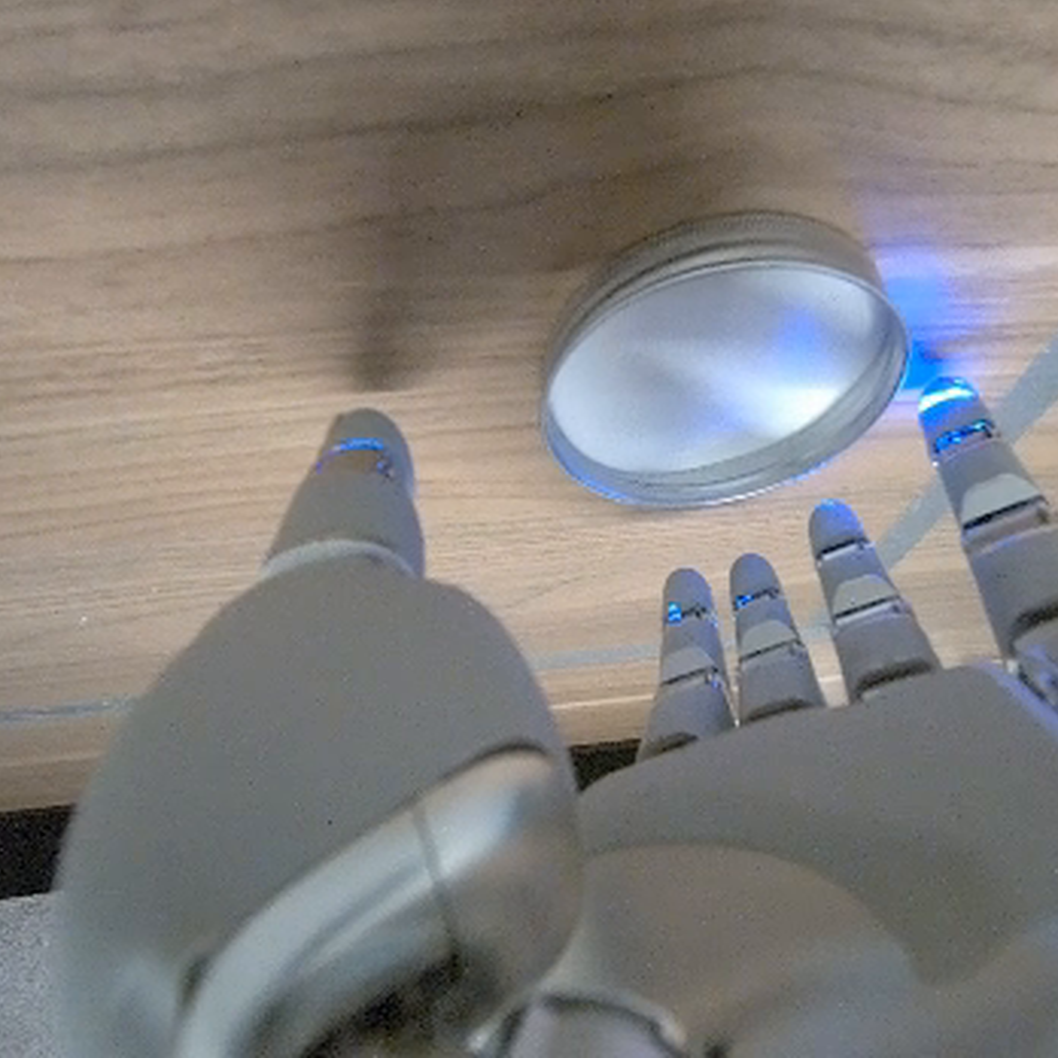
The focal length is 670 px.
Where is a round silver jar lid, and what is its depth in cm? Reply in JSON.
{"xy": [722, 357], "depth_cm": 15.8}
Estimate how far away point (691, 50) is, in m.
0.104
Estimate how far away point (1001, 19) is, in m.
0.105
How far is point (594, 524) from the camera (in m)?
0.234
